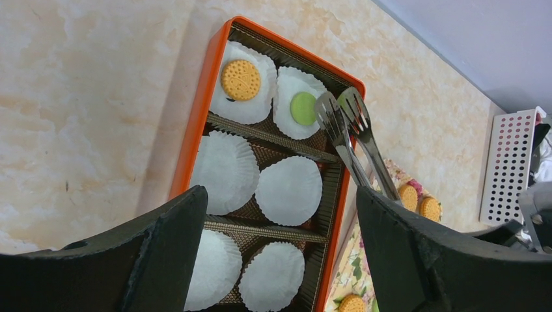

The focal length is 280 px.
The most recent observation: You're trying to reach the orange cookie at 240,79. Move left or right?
Left.

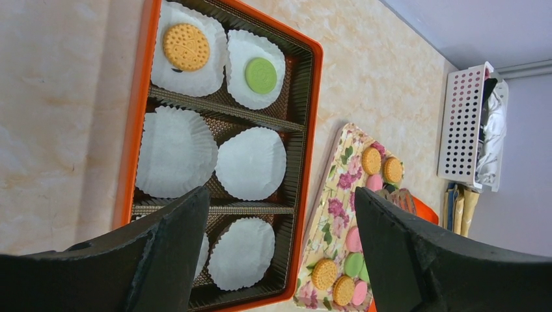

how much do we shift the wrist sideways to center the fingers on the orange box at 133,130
12.2 centimeters to the left.

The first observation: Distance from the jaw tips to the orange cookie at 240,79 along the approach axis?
Around 19.9 centimeters.

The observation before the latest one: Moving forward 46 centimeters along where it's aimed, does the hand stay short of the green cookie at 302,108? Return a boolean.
False

